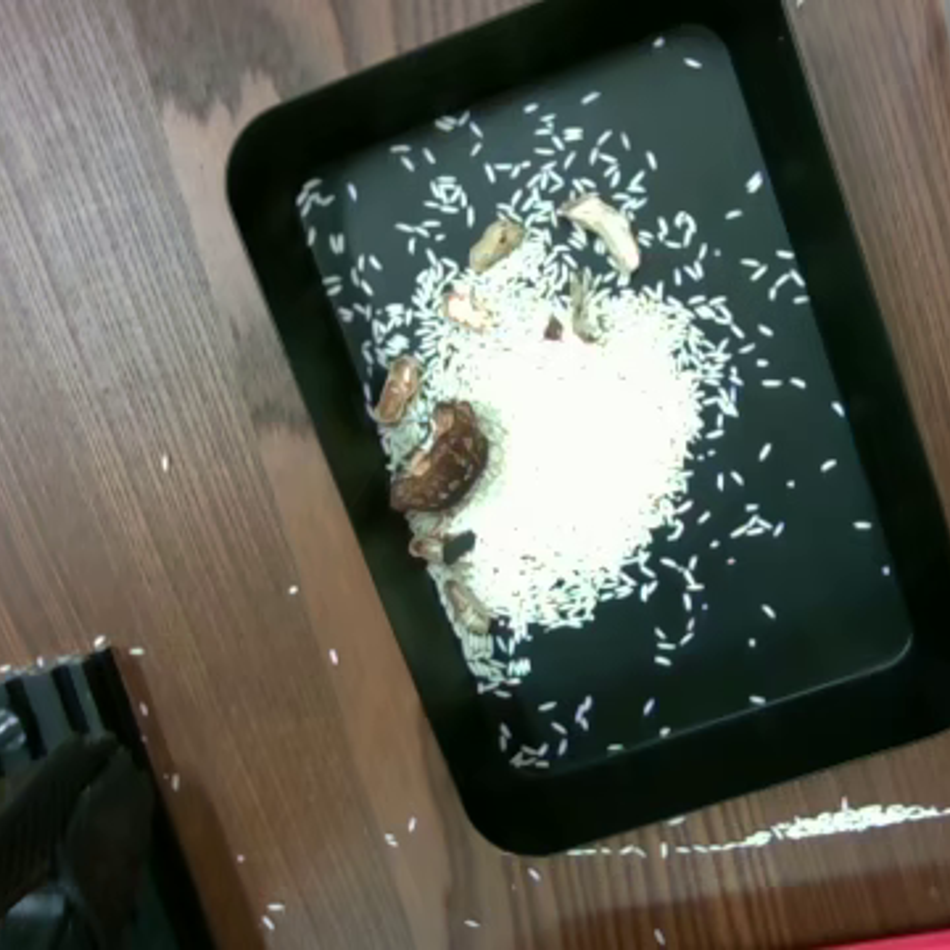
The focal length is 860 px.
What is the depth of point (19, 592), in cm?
33.9
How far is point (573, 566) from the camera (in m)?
0.326
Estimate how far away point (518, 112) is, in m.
0.304
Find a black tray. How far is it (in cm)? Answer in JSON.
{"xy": [832, 621], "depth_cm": 32.4}
